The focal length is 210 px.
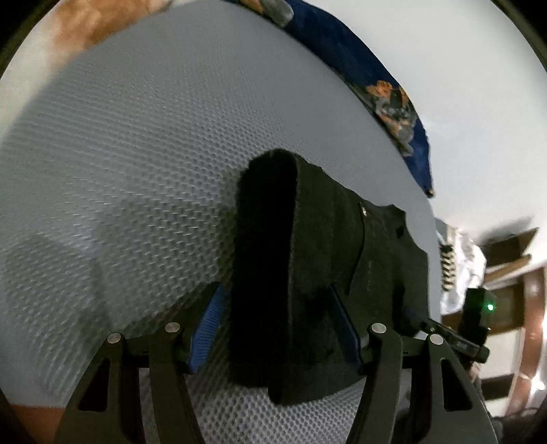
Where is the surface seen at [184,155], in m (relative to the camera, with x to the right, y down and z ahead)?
(-0.064, -0.054, 0.135)

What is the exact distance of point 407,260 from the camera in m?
0.315

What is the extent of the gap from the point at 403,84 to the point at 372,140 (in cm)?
29.5

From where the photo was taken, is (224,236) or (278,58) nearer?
(224,236)

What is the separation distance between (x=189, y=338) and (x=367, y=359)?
0.067m

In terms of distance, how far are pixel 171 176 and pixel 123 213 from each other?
4.2cm

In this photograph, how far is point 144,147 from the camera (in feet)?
0.381

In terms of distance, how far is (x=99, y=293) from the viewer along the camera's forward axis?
0.084 m

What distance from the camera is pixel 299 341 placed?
10.1 cm

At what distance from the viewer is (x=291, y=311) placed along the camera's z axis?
10.1 cm

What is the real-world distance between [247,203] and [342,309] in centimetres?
10.4

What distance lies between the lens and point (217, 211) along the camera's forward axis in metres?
0.144

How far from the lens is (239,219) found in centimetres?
15.3

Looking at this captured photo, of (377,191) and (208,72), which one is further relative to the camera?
(377,191)

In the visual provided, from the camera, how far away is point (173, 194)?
12.6 cm

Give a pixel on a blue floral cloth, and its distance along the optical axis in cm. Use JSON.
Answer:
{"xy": [359, 68], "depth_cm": 35.4}

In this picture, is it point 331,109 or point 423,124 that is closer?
point 331,109

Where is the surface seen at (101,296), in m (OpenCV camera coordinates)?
(-0.096, 0.037, 0.084)
